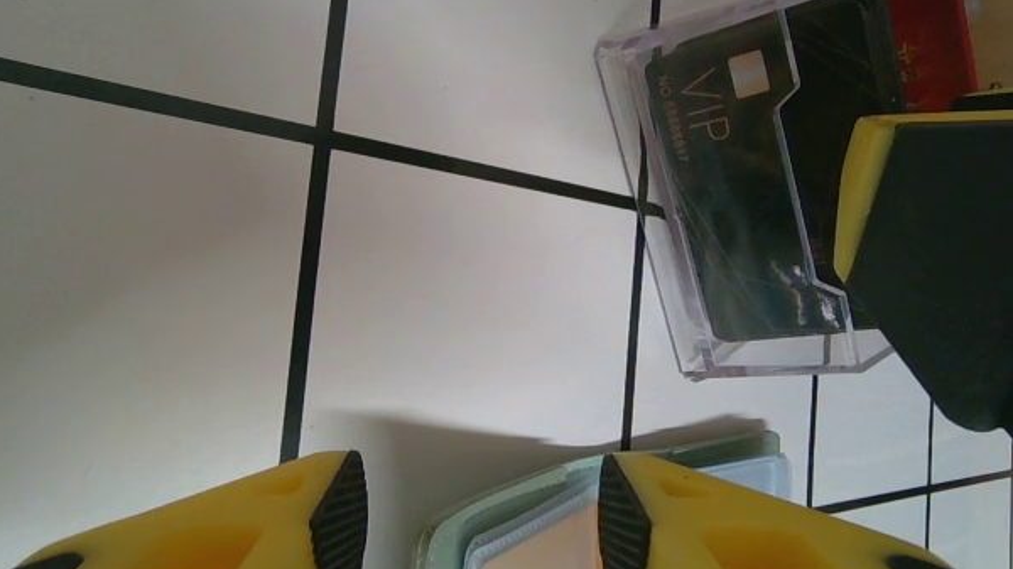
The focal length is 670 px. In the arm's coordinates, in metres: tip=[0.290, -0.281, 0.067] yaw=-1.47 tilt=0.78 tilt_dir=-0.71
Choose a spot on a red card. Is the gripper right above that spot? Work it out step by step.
Red card: at (927, 12)
Going straight down, the gripper lands at: (318, 410)
Error right in the picture ~ 0.140 m
Error up in the picture ~ 0.097 m
Picture right, in the arm's axes = (cos(yaw), sin(yaw)) = (cos(-1.47), sin(-1.47)) = (0.101, -0.995)
Picture up, in the arm's axes = (-sin(yaw), cos(yaw)) = (0.995, 0.101)
Move = error right * picture right + error up * picture up = 0.140 * (0.101, -0.995) + 0.097 * (0.995, 0.101) = (0.111, -0.130) m
New position = tip + move = (0.290, -0.281) + (0.111, -0.130) = (0.401, -0.411) m
Length of the move = sqrt(0.111**2 + (-0.130)**2) = 0.171 m
Lined up (within 0.02 m)? 0.171 >= 0.02, so no
